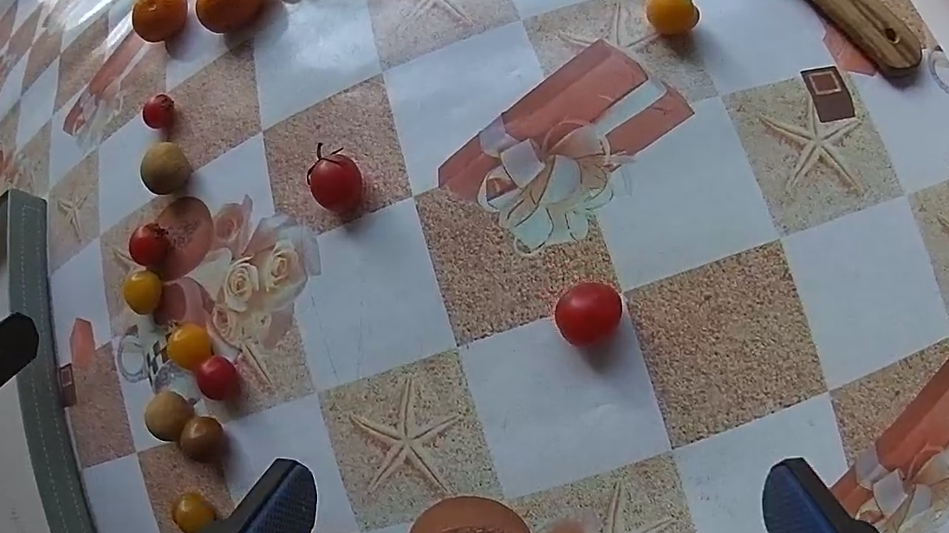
Tell me how wide the red tomato at pixel (x=586, y=309) is.
Side to side, the width of the red tomato at pixel (x=586, y=309) is about 1.0 in.
